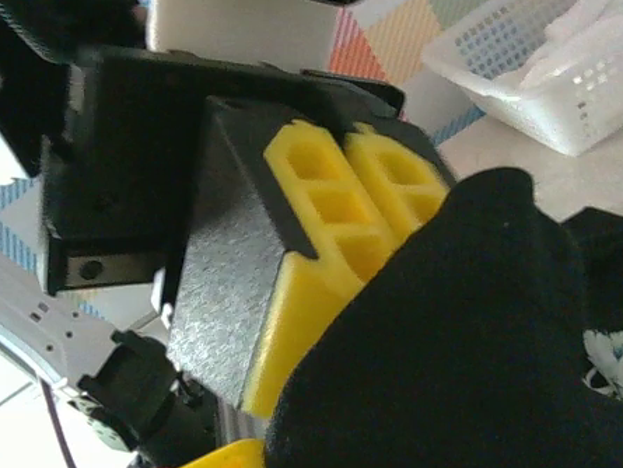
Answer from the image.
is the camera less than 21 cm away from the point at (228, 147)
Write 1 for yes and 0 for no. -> 1
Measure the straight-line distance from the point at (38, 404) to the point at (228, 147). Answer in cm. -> 83.6
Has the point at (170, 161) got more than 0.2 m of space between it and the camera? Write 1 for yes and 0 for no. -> 0
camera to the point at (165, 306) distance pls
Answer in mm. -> 142
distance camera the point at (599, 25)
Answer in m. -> 0.563
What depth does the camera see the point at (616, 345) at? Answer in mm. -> 319
